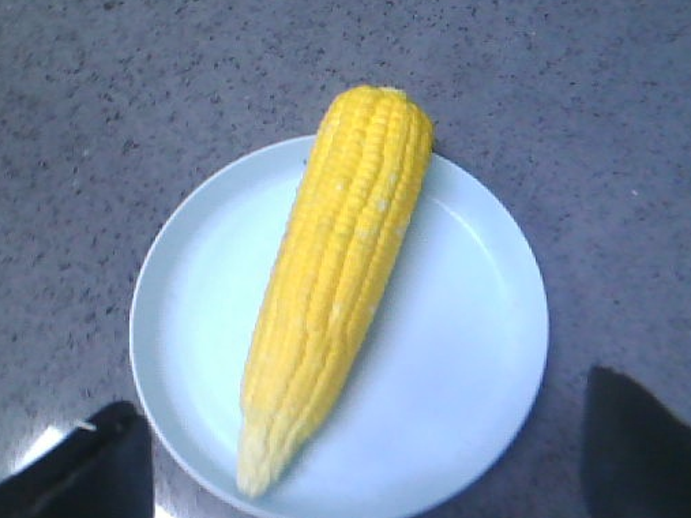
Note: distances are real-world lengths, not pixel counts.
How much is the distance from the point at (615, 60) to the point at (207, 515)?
30.8 centimetres

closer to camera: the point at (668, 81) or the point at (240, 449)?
The point at (240, 449)

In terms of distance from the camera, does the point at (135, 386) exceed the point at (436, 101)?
No

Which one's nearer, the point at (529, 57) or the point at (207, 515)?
The point at (207, 515)

